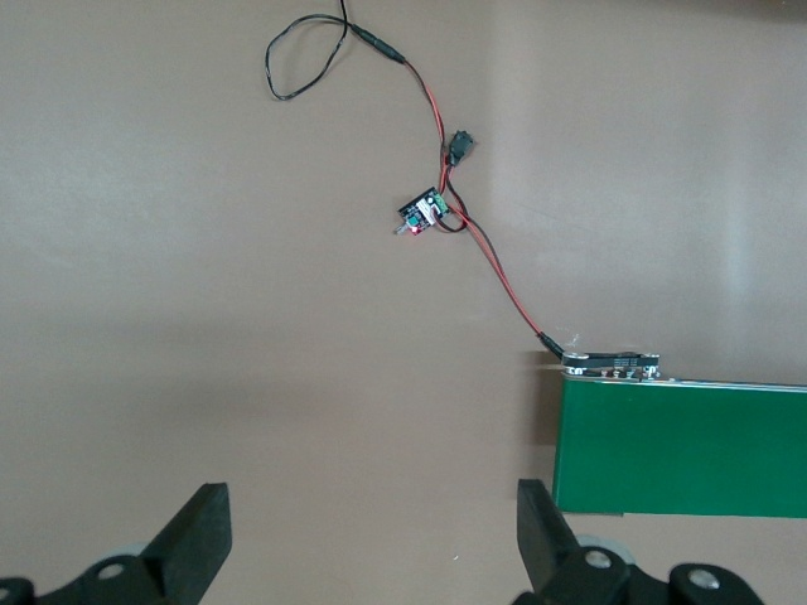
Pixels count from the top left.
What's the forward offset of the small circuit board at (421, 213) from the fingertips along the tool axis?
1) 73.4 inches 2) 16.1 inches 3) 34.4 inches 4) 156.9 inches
2) 16.1 inches
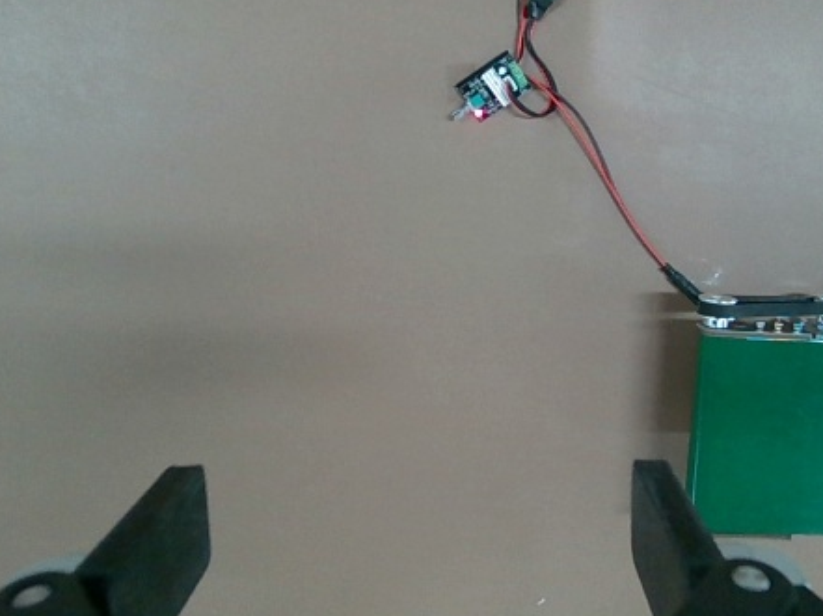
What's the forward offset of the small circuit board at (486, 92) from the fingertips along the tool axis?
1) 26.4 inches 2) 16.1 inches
2) 16.1 inches
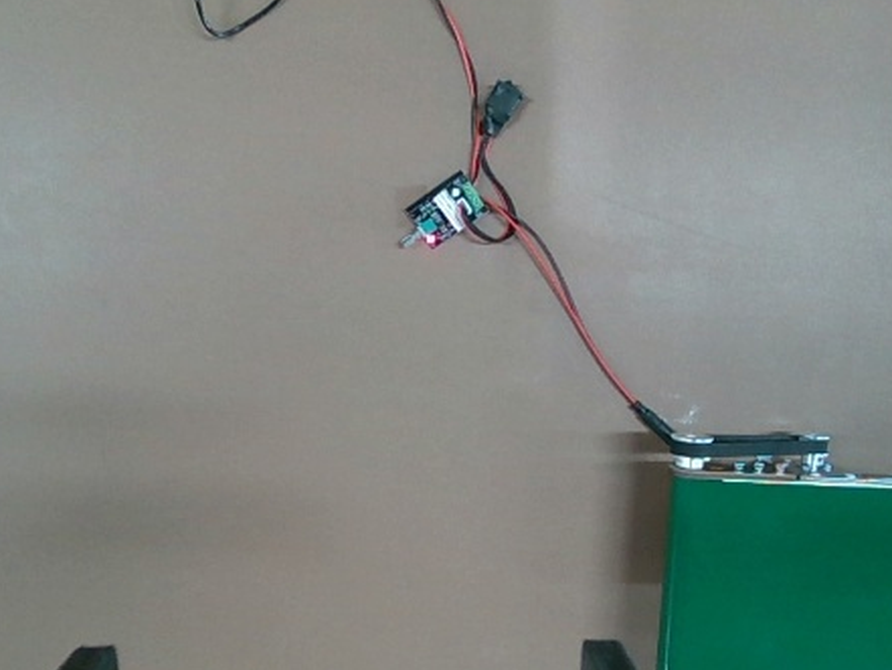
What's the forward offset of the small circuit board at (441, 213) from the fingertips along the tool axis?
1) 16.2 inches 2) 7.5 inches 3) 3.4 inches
1) 16.2 inches
